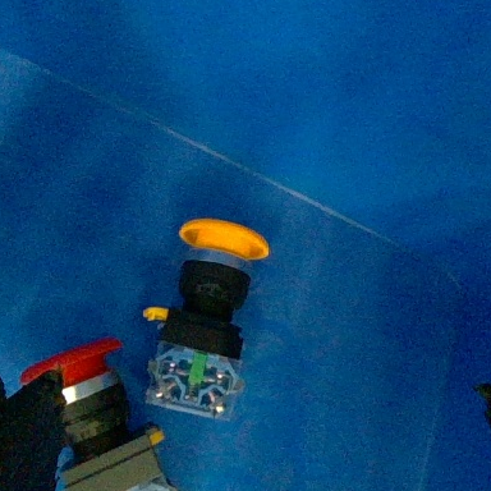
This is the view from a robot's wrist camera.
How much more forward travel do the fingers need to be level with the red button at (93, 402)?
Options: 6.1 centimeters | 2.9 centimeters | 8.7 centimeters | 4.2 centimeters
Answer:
6.1 centimeters
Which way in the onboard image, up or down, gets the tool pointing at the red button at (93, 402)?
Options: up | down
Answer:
down
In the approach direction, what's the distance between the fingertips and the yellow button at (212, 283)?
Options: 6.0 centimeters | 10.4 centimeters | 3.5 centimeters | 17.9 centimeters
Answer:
10.4 centimeters
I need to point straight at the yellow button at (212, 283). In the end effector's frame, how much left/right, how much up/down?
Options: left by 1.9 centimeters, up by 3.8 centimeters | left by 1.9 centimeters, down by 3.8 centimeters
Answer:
left by 1.9 centimeters, down by 3.8 centimeters
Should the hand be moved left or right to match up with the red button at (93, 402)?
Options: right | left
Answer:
left
